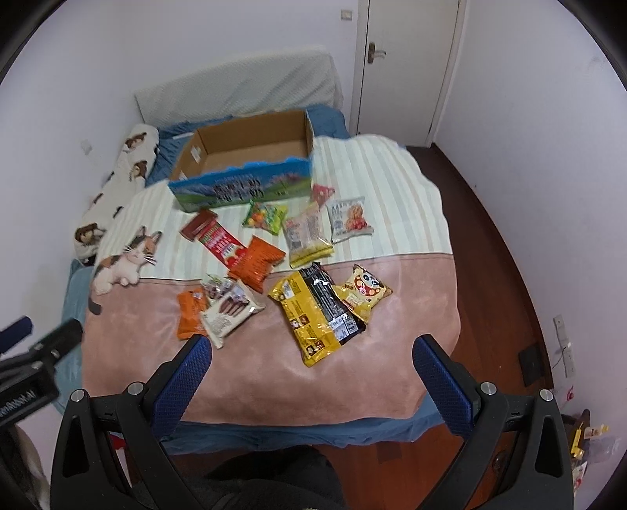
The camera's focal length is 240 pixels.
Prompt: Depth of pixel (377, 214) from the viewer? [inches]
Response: It's 22.4 inches away.

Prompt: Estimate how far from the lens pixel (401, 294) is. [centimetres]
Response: Close to 48.2 centimetres.

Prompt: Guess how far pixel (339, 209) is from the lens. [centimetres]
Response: I'd say 57.5 centimetres.

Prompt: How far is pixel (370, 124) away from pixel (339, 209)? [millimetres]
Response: Around 1697 millimetres.

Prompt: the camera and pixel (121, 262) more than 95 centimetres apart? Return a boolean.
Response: false

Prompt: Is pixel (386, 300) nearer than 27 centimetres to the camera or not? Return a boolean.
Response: false

